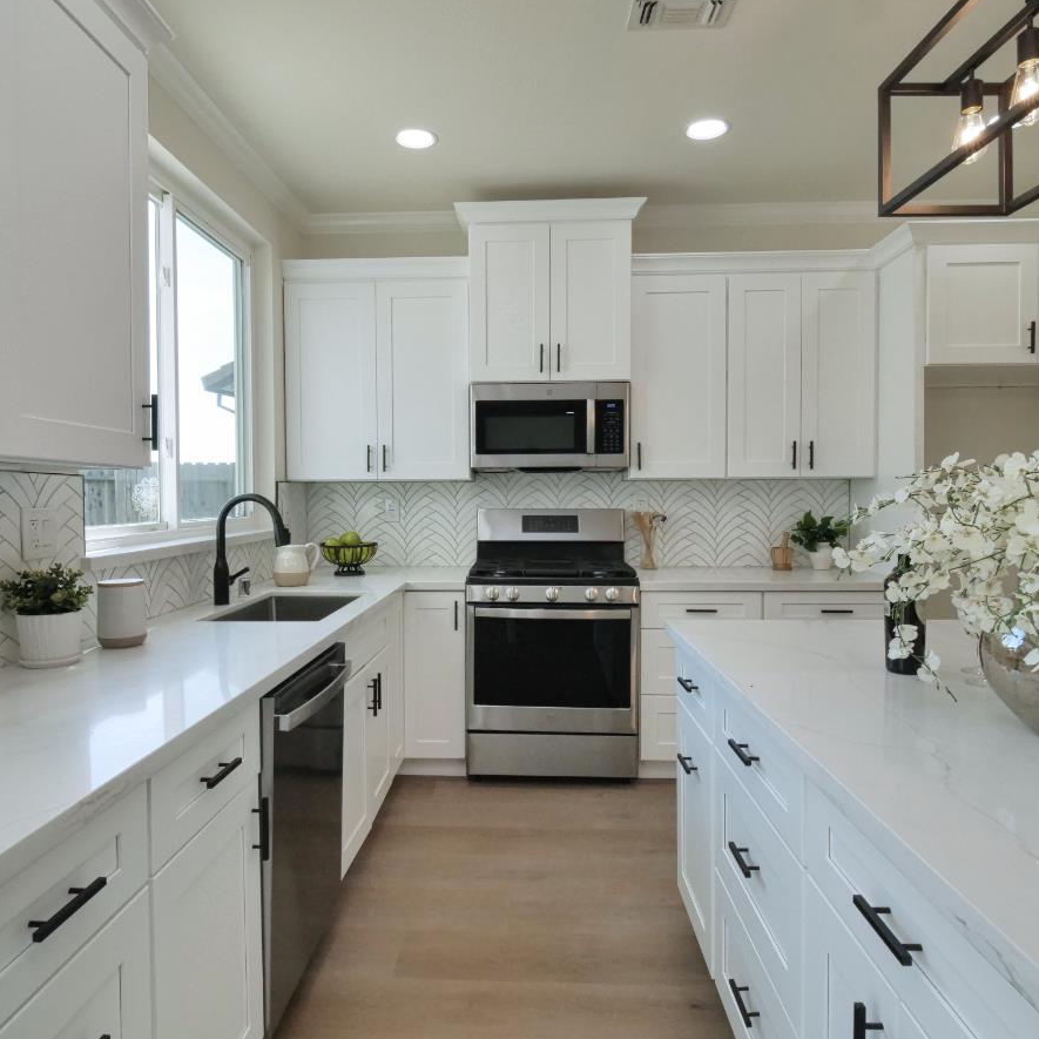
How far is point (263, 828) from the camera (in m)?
1.494
